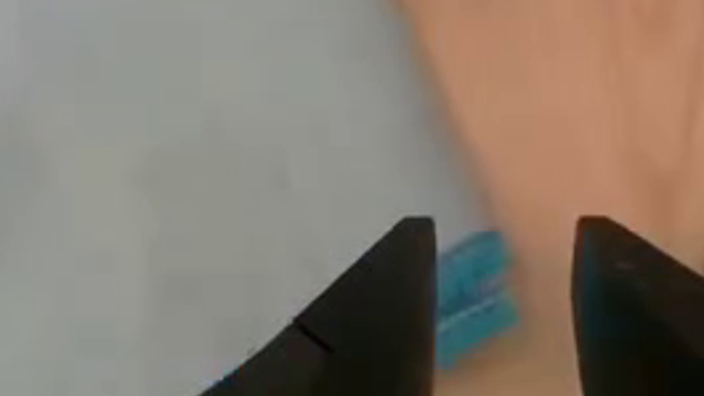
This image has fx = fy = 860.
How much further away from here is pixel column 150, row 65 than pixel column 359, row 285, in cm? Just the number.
8.8
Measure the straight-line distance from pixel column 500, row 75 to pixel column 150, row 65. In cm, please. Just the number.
7.0
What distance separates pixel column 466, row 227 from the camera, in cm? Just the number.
15.3
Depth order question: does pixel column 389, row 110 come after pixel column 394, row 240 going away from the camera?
yep
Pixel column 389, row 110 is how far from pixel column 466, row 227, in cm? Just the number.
2.6
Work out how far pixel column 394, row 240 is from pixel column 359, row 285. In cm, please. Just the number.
1.4
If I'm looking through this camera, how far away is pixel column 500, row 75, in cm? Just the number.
15.5
